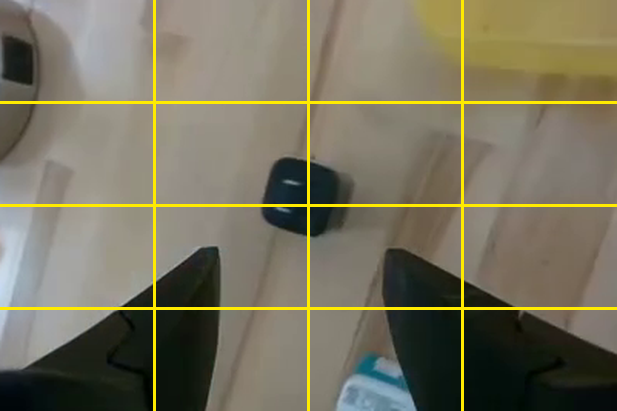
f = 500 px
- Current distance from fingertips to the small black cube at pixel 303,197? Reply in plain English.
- 4.4 in from the fingertips.
